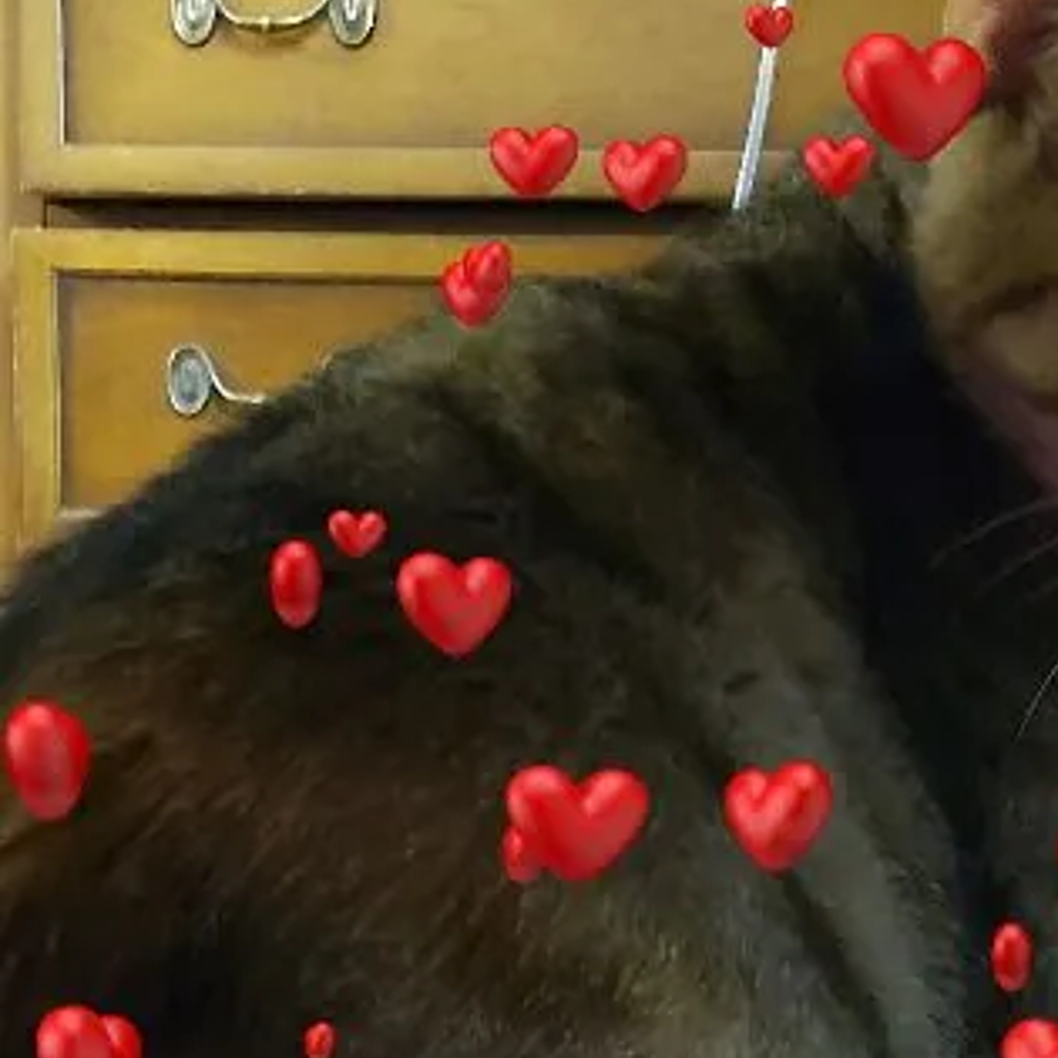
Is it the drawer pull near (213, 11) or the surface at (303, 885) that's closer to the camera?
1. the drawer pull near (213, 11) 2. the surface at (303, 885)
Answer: 2
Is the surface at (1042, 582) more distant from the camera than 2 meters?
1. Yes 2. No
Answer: 2
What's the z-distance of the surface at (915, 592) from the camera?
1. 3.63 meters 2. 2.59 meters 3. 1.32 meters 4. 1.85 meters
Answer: 3
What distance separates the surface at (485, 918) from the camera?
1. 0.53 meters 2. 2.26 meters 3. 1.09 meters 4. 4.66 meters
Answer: 3
